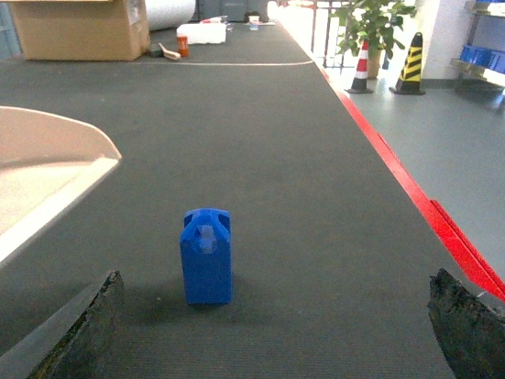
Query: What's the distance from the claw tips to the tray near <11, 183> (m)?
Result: 0.329 meters
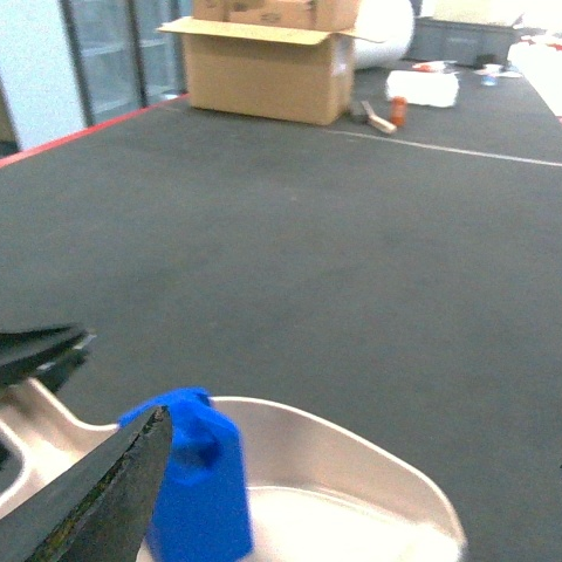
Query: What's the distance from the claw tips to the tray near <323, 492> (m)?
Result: 0.192 meters
